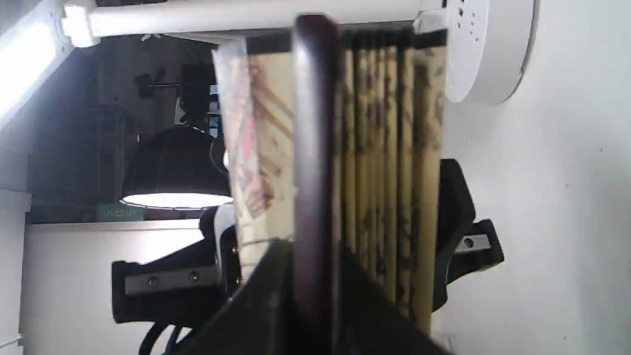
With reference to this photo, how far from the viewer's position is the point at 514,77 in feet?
1.240

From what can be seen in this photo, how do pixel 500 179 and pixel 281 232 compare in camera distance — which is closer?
pixel 281 232

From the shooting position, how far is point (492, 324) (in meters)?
0.454

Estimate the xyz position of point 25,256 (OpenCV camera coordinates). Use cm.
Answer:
(-225.5, 61.4, 424.2)

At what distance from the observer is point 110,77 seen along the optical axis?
506.2 centimetres

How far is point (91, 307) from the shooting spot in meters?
4.142

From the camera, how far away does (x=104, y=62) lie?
5098mm

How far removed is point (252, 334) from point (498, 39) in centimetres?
33.0

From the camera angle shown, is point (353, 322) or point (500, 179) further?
point (500, 179)

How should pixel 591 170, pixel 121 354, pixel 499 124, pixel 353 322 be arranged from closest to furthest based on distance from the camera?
pixel 353 322
pixel 591 170
pixel 499 124
pixel 121 354

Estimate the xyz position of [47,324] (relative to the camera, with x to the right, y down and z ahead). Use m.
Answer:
(-2.019, 1.105, 4.140)

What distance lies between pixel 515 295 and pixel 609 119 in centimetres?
17.4

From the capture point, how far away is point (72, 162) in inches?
188.80

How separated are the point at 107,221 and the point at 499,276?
4783 mm

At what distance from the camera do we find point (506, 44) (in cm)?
36.0

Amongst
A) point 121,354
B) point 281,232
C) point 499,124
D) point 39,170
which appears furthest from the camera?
point 39,170

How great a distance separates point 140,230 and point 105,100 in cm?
140.2

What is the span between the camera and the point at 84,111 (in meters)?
4.843

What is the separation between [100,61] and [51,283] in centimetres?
211.4

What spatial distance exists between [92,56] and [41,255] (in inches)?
76.53

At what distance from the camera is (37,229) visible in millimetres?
4289

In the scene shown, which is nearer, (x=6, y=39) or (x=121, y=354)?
(x=6, y=39)

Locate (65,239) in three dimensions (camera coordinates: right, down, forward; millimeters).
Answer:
(-1969, 485, 4293)
